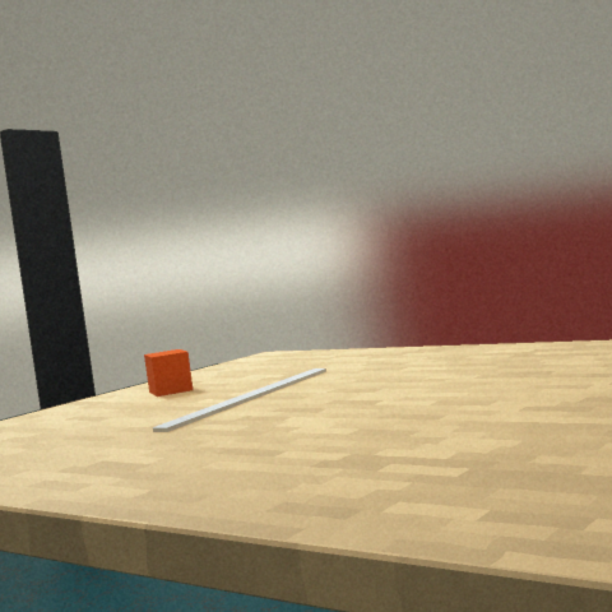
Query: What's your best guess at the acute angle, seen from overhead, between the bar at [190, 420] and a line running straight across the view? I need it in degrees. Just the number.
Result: 59
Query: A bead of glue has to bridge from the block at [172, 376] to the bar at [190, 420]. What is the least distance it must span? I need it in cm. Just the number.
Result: 10.1
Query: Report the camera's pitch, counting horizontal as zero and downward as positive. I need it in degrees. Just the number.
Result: 4
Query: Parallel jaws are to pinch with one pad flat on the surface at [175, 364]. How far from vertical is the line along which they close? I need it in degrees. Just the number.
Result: 90
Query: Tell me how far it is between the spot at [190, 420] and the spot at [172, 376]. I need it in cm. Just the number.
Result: 18.8
